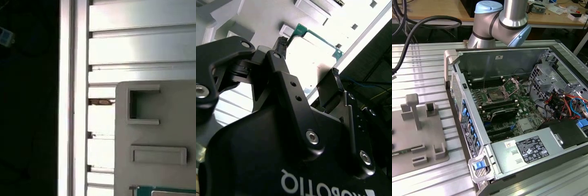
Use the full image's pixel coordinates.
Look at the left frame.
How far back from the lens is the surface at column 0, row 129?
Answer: Roughly 120.3 centimetres.
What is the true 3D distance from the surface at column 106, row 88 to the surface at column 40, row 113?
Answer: About 90.1 centimetres apart.
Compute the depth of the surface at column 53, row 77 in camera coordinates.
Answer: About 116.7 centimetres from the camera.
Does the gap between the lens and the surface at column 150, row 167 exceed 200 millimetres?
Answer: yes
